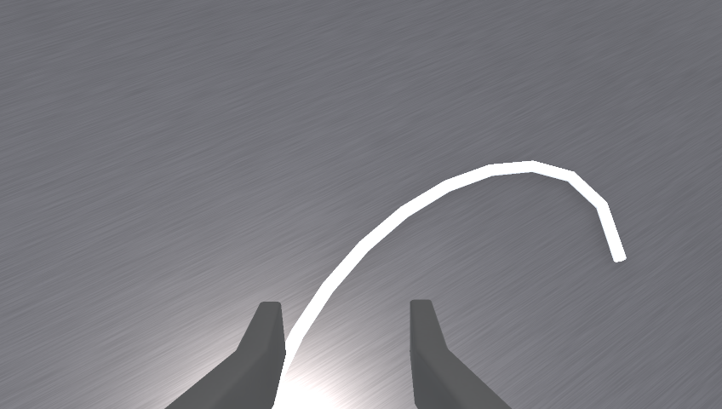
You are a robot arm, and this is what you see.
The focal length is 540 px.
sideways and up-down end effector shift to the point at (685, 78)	16 centimeters right, then 4 centimeters up
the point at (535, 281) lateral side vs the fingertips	right
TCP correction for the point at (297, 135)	2 centimeters left, then 3 centimeters up
